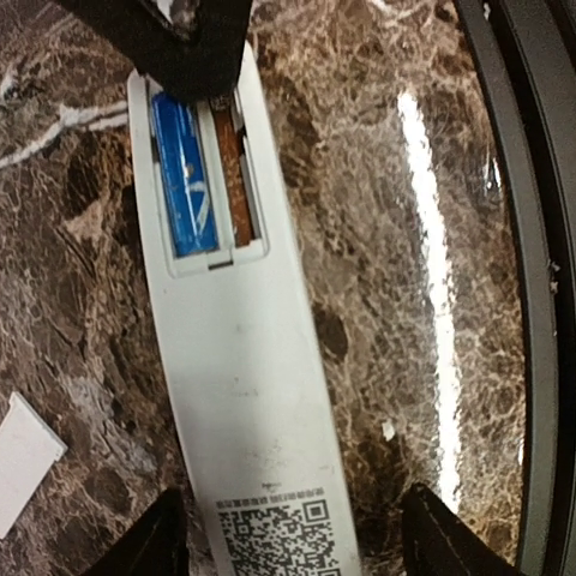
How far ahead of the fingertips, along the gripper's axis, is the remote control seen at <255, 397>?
around 0.6 centimetres

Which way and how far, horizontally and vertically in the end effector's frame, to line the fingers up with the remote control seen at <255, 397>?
left by 0.9 centimetres; up by 3.1 centimetres

